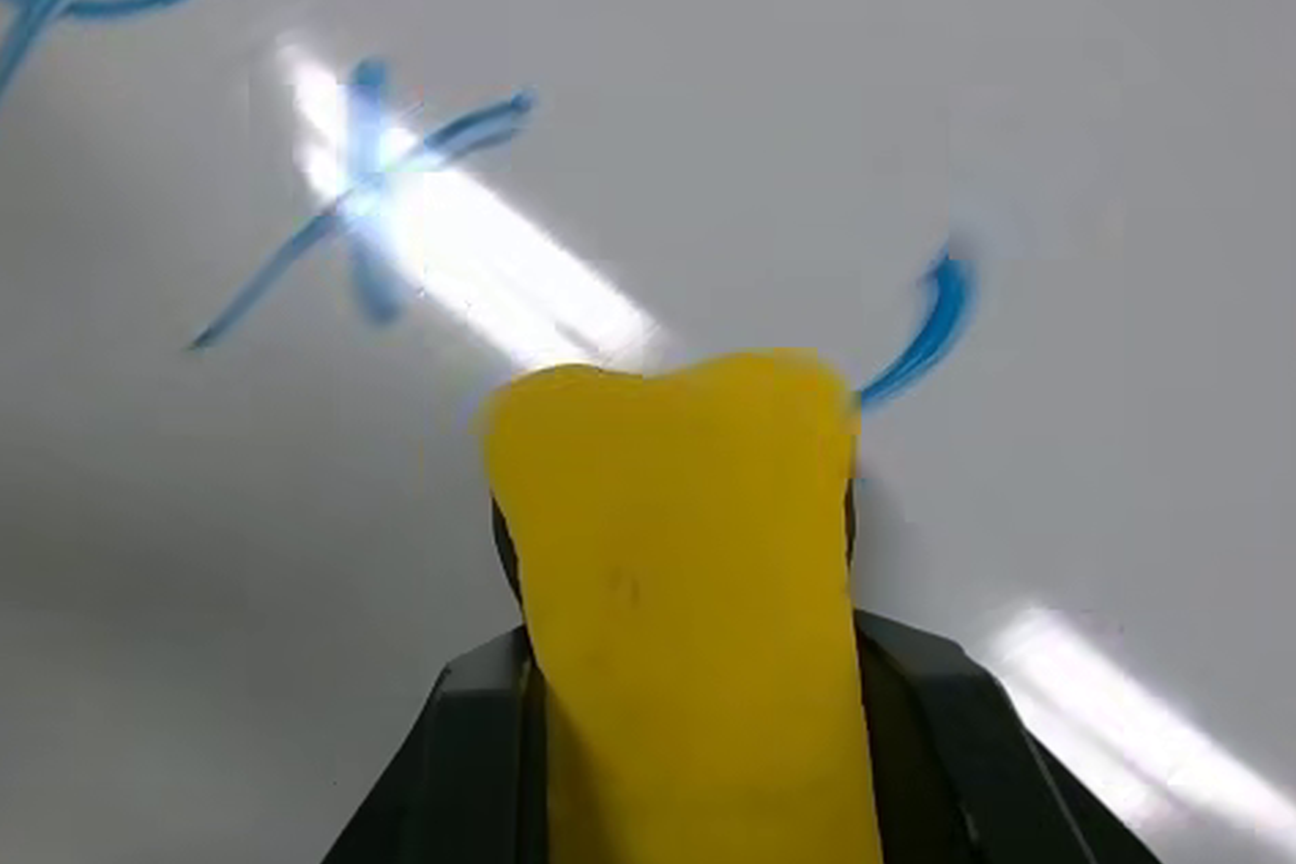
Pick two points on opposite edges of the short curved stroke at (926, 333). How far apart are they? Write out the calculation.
Actual size ≈ 1.9 cm
Endpoints: (888, 401), (966, 263)
Apparent size = √((966 - 888)² + (401 - 263)²) = 159 px
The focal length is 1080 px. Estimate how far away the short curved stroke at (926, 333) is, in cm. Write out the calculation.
Distance from the camera = focal length × actual size / apparent size = 1080 × 1.9 / 159 = 12.9 cm
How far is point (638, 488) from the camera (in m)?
0.091
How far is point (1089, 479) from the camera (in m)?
0.120
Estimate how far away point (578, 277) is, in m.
0.128
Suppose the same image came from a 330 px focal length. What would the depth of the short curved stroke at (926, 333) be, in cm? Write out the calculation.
Distance from the camera = focal length × actual size / apparent size = 330 × 1.9 / 159 = 3.9 cm
